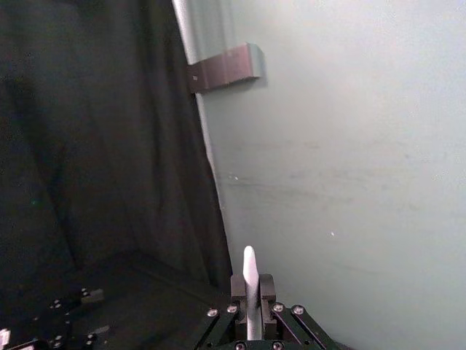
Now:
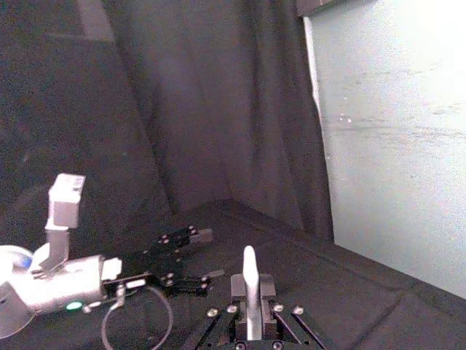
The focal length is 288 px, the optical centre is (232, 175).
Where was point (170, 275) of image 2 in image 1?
[58, 337]
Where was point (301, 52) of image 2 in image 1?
[195, 121]
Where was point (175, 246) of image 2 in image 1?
[66, 309]
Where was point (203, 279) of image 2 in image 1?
[89, 337]
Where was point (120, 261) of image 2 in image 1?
[8, 331]
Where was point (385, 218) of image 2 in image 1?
[268, 257]
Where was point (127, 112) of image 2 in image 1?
[28, 175]
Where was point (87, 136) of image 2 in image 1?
out of view
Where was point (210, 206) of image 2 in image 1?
[115, 259]
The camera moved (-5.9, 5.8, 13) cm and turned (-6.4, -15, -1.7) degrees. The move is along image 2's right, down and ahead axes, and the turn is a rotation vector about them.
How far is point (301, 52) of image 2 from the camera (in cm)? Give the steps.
Match in image 1: (195, 121)
Lens distortion: small
Corrected for the turn = (195, 121) rotated by (6.4, 15, 1.7) degrees = (273, 87)
Disparity in y = 87 - 52 = 35 px
Pixels from centre = 87 - 175 = -88 px
Depth = (focal length * move down - pixels from centre * move ahead) / disparity = (288 * 5.8 - (-88) * 13) / 35 = (1670.4 - (-1144)) / 35 = 2814.4 / 35 = 80.4 cm
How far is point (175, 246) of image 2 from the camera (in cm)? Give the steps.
Match in image 1: (66, 309)
Lens distortion: small
Corrected for the turn = (66, 309) rotated by (6.4, 15, 1.7) degrees = (157, 257)
Disparity in x = 157 - 175 = -18 px
Pixels from centre = 157 - 232 = -75 px
Depth = (focal length * move right - pixels from centre * move ahead) / disparity = (288 * (-5.9) - (-75) * 13) / (-18) = (-1699.2 - (-975)) / (-18) = -724.2 / (-18) = 40.2 cm
